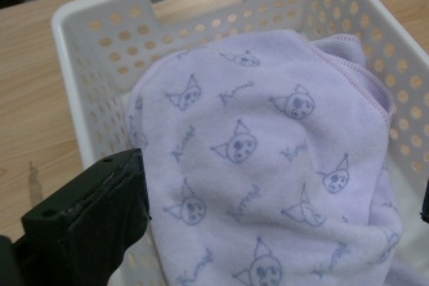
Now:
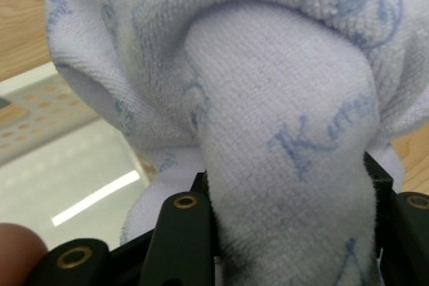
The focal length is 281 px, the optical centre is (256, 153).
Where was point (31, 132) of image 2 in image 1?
[232, 31]
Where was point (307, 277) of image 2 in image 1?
out of view
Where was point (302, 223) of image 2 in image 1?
out of view
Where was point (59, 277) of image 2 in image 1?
on the gripper
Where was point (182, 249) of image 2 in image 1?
on the gripper
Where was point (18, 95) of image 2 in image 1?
out of view
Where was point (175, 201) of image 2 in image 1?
on the gripper
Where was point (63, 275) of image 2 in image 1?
on the gripper
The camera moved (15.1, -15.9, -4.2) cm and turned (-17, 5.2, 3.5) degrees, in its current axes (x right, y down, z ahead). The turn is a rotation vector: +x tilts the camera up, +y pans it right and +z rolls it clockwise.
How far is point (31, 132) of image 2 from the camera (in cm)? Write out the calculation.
Match in image 1: (232, 31)
Lens distortion: small
Corrected for the turn = (232, 31) rotated by (17, -5.2, -3.5) degrees = (186, -87)
Shift in y = -87 - 132 = -219 px
Pixels from centre = -87 - 153 = -240 px
Depth = (focal length * move down - pixels from centre * move ahead) / shift = (281 * (-15.9) - (-240) * (-4.2)) / (-219) = (-4467.9 - 1008) / (-219) = -5475.9 / (-219) = 25.0 cm
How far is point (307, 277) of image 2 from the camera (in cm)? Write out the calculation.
Match in image 1: out of view, so can't triangulate
Depth ≈ 6.9 cm
